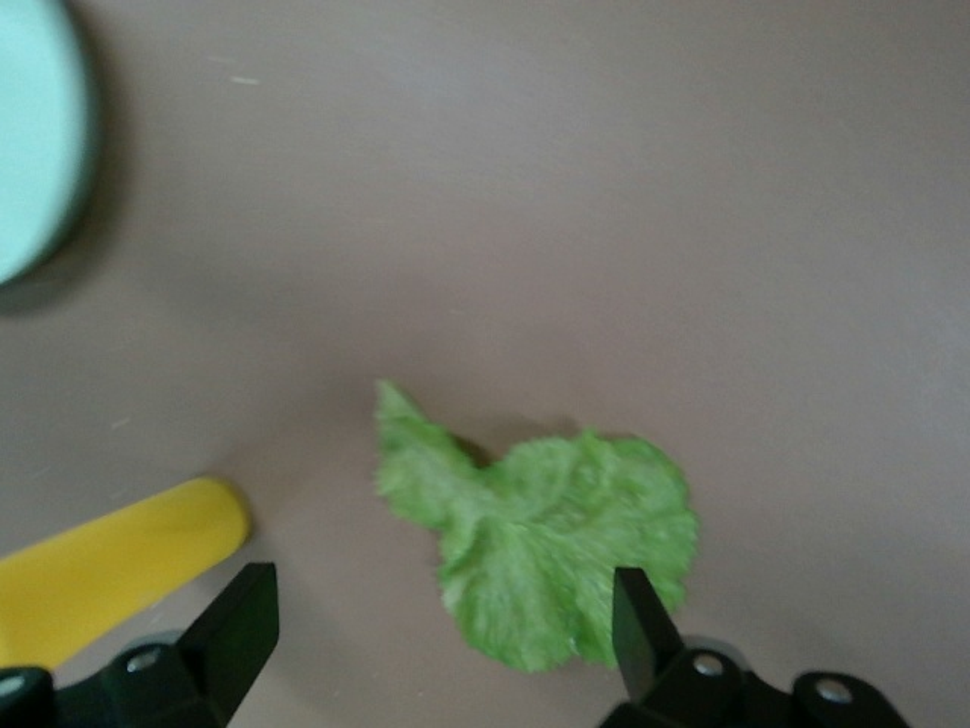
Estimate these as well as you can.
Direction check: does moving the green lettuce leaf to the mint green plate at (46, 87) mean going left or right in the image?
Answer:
left
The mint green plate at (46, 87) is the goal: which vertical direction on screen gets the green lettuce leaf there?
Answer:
up
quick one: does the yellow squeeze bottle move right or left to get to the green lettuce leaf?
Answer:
right
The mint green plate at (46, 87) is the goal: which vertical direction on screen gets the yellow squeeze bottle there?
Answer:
up
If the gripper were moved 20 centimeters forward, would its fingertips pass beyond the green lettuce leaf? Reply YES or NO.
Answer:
YES
